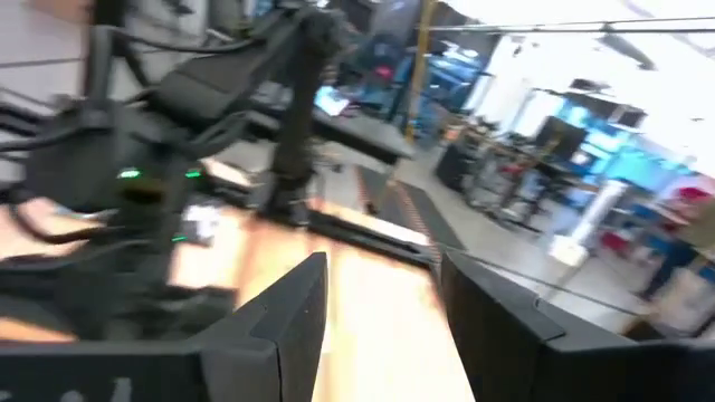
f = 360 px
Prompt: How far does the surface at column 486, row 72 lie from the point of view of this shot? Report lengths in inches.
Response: I'd estimate 188.8 inches.

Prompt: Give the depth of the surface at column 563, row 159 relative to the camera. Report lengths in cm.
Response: That's 434.9 centimeters.

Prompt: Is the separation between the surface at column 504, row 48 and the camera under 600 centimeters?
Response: yes

